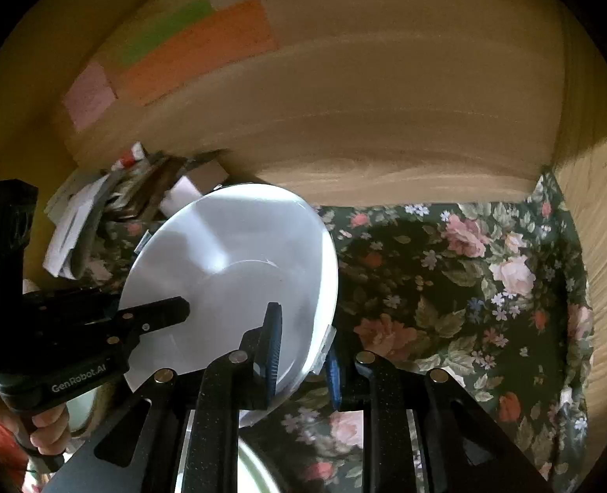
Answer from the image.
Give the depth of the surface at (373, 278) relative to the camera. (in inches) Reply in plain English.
The distance between the lens and the surface at (373, 278) is 8.8 in.
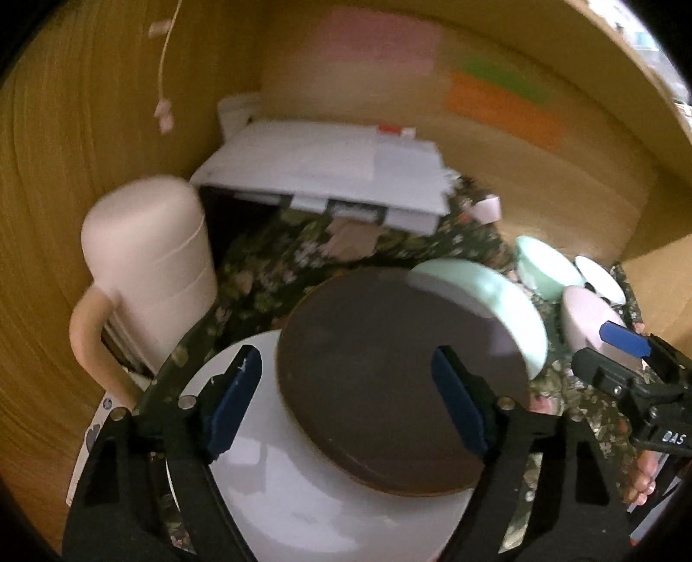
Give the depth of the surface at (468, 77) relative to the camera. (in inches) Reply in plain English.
The distance between the lens and the surface at (468, 77) is 9.7 in.
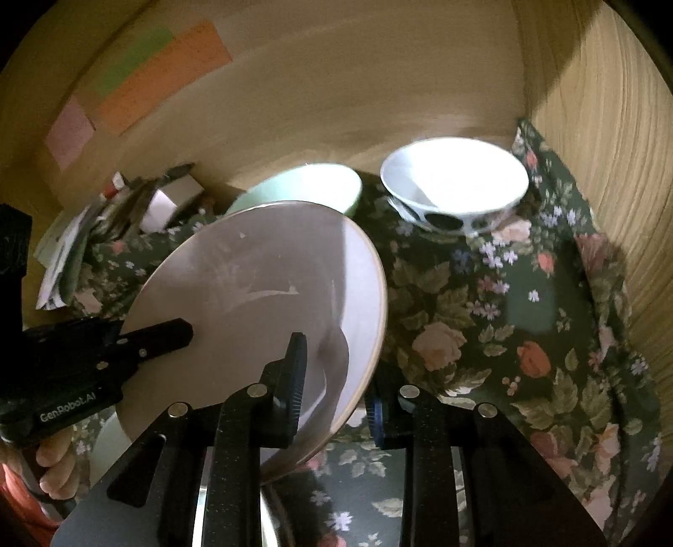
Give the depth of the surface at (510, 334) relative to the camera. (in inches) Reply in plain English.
The distance between the lens and the surface at (510, 334) is 5.6 in.
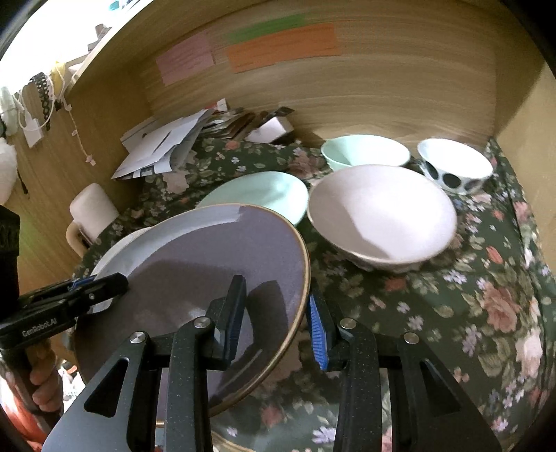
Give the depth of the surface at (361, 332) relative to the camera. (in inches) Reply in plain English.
The distance between the lens and the surface at (361, 332) is 2.7 in.
